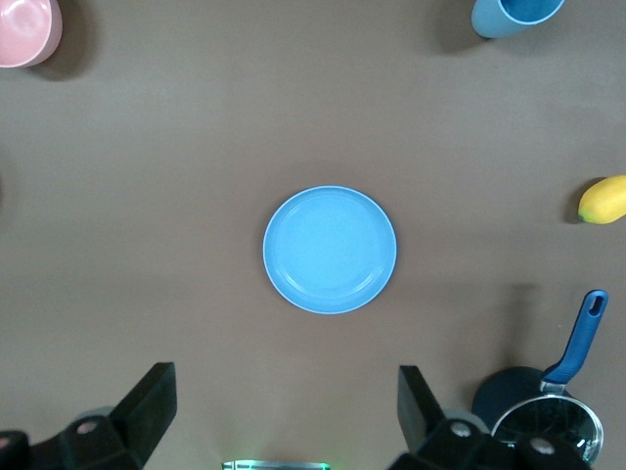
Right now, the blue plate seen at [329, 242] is 0.419 m from the gripper tips.
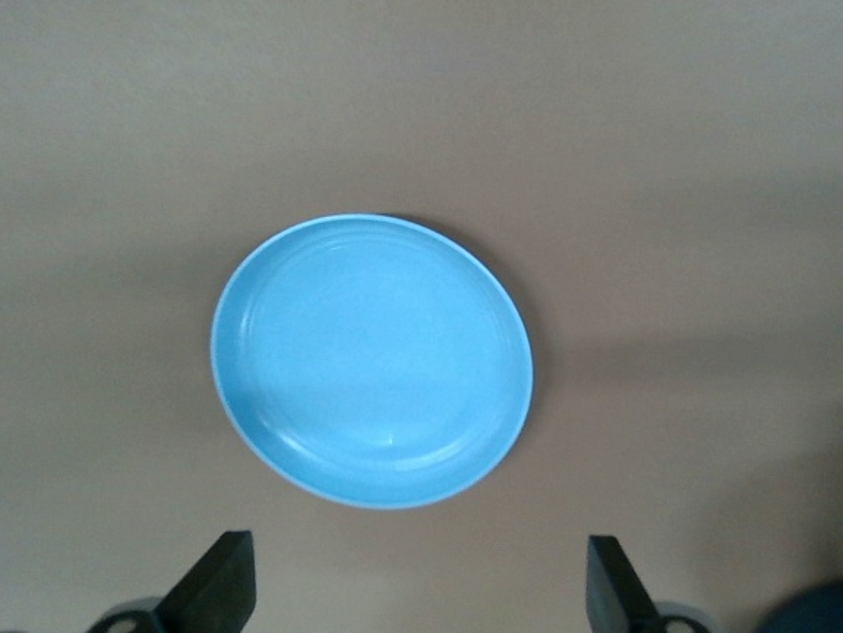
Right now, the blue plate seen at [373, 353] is 0.211 m from the gripper tips.
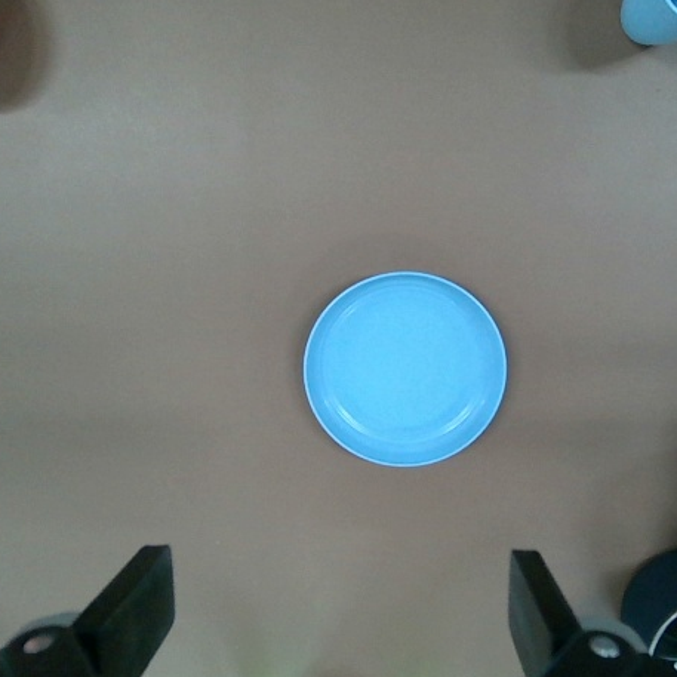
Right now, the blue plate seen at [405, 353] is 0.417 m from the gripper tips.
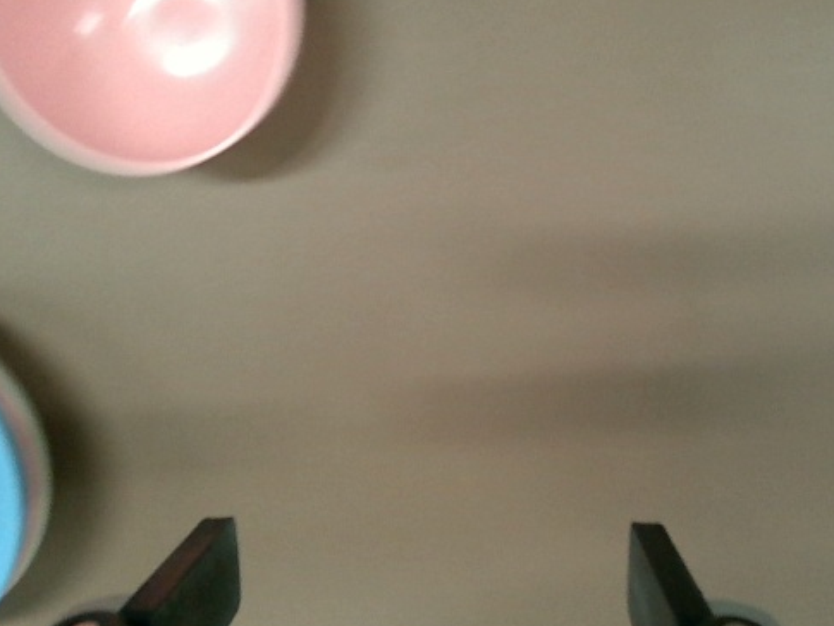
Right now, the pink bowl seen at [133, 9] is 0.302 m from the gripper tips.
